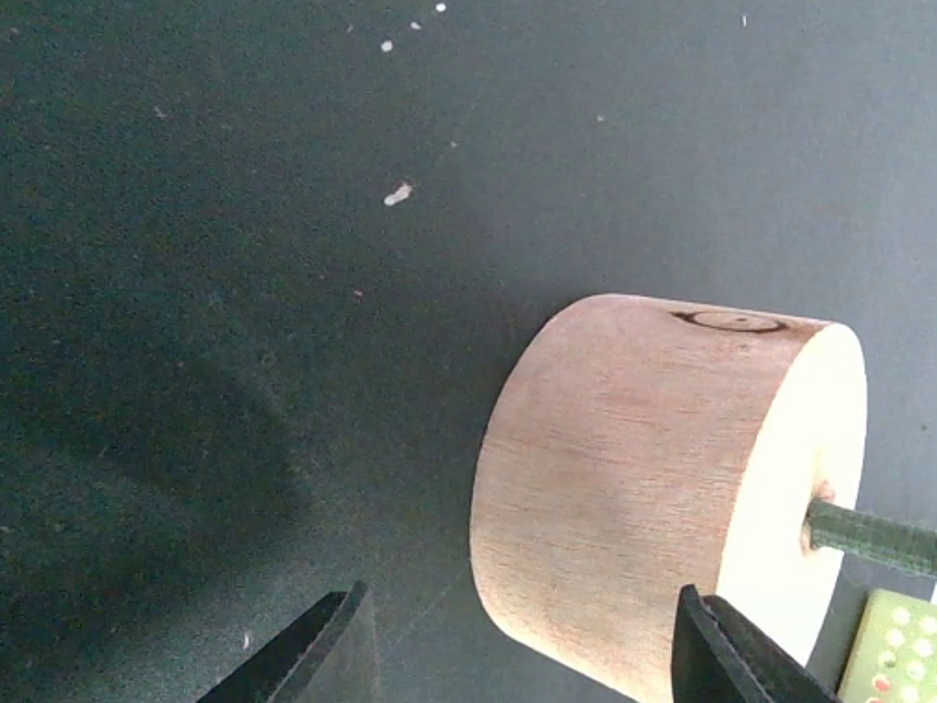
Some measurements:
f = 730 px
To centre the wooden disc by extending the frame, which side should I extend, left or right?
right
If the hand sits mid-frame, which side of it, right or left, has more room to spare because of the wooden disc?
left
